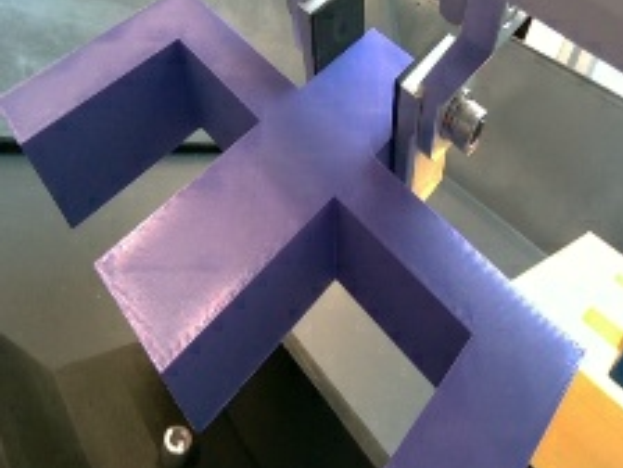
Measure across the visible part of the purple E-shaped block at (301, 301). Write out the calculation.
Physical size ~ 7.0 cm
Edge pixels: (165, 383), (440, 219)
Size in the image = sqrt((440 - 165)**2 + (383 - 219)**2) = 320 px
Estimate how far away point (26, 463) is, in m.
0.109
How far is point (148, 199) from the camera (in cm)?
27.6
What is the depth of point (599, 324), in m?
0.258
